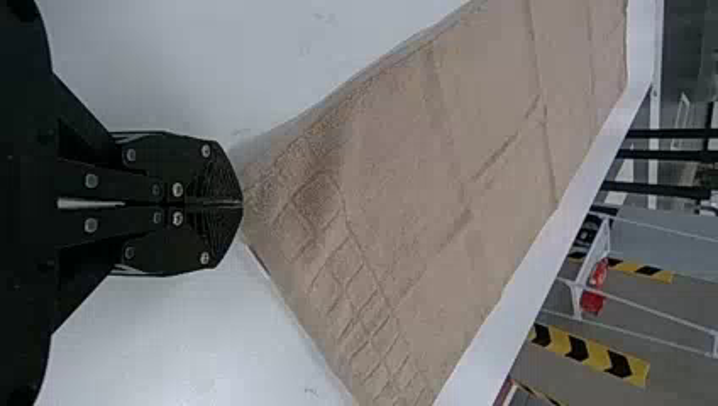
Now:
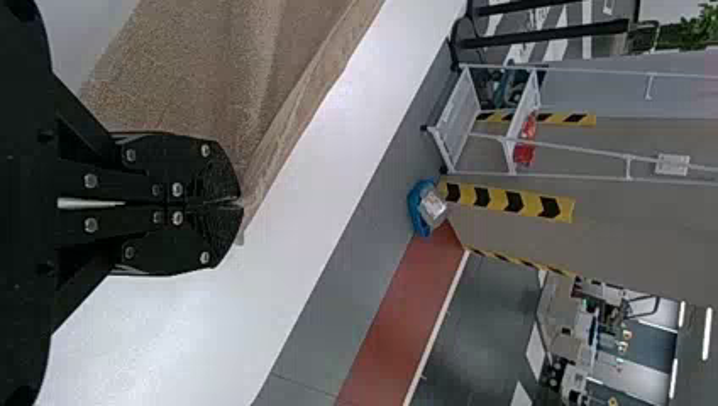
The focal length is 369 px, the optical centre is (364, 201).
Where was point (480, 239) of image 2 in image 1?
[533, 378]
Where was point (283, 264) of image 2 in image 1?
out of view
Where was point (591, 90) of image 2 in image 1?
[666, 245]
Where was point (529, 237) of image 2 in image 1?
[591, 391]
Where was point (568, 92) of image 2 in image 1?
[640, 241]
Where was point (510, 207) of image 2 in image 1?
[573, 353]
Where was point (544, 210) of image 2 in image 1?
[612, 367]
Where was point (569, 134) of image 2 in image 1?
[643, 288]
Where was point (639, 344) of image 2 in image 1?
out of view
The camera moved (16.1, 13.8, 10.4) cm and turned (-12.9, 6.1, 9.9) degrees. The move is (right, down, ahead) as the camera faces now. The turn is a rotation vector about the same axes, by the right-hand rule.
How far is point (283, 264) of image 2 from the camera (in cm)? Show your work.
Match in image 1: out of view, so can't triangulate
Depth: about 38.8 cm
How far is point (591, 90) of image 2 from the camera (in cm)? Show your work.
Match in image 1: (666, 245)
Lens distortion: small
With the camera's turn undone = (666, 245) rotated by (12.9, -6.1, -9.9) degrees = (605, 116)
Disparity in y = 116 - 90 = 26 px
Pixels from centre = 116 - 201 = -85 px
Depth = (focal length * move down - pixels from centre * move ahead) / disparity = (369 * 13.8 - (-85) * 10.4) / 26 = (5092.2 - (-884)) / 26 = 5976.2 / 26 = 229.9 cm
